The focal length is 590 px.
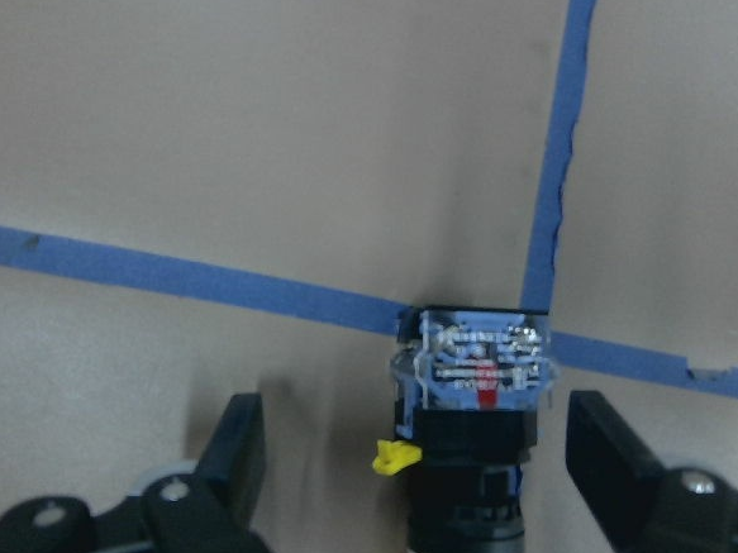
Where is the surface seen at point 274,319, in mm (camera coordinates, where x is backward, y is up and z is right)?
(-166, -12, -26)

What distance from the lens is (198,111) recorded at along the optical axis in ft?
0.55

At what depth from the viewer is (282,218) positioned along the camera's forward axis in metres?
0.17

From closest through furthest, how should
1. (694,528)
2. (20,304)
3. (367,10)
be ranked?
(694,528) < (20,304) < (367,10)

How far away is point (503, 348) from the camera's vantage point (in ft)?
0.49

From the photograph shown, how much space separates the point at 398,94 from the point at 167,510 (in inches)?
5.11

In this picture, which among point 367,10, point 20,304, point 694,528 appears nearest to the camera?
point 694,528

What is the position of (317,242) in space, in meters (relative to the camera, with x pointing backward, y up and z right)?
(-0.170, 0.010, -0.015)

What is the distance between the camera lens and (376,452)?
0.17m

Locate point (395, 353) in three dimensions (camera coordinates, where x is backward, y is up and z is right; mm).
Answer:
(-170, -22, 8)

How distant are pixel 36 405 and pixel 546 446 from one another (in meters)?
0.14

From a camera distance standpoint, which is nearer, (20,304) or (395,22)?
(20,304)

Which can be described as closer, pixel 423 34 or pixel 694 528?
pixel 694 528

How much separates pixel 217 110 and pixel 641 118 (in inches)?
5.30

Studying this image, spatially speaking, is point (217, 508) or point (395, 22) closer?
point (217, 508)

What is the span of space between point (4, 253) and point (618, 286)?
17.7 cm

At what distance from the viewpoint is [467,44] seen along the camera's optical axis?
183 mm

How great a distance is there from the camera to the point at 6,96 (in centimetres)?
15.7

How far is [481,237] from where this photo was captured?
17.9 cm

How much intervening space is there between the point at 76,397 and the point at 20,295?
0.03 m

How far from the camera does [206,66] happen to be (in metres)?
0.17

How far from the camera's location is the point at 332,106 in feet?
0.57

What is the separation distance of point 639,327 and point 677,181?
5.0 cm
